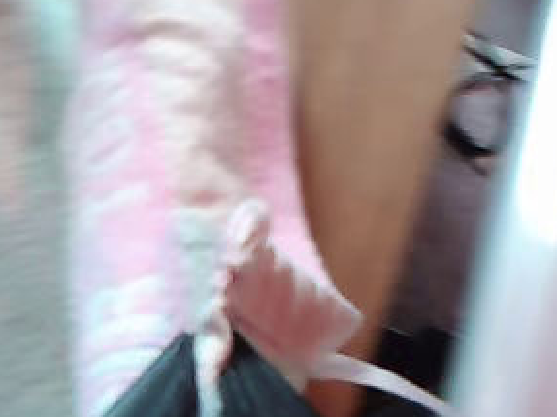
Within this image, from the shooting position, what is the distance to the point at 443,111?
13.03 inches

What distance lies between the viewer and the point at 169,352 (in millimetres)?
124

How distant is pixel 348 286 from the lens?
29.9cm

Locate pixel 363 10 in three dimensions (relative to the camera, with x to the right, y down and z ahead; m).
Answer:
(0.032, -0.075, 0.337)

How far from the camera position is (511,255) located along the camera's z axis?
0.314 metres

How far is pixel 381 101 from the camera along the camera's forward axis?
0.326 m

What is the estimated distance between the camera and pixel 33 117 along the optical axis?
0.946ft

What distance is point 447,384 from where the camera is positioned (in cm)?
30.2

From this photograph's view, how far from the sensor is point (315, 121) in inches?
12.44

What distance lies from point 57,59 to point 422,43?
13.7 centimetres

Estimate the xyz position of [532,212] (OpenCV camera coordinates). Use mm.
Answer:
(88, 1, 321)

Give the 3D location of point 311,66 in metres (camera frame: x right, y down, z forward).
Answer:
(0.012, -0.052, 0.323)

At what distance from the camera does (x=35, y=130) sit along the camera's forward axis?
0.287 meters
